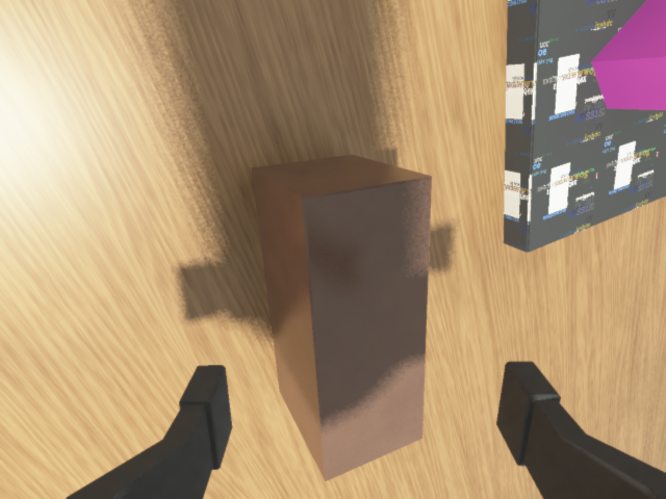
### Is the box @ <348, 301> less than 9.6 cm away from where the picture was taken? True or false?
false

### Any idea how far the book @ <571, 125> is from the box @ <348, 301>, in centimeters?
19.6 cm

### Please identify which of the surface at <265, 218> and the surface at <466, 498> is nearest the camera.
the surface at <265, 218>

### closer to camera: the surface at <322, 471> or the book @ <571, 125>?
the surface at <322, 471>

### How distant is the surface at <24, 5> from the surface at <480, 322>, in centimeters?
31.2 cm

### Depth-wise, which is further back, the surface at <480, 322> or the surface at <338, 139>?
the surface at <480, 322>

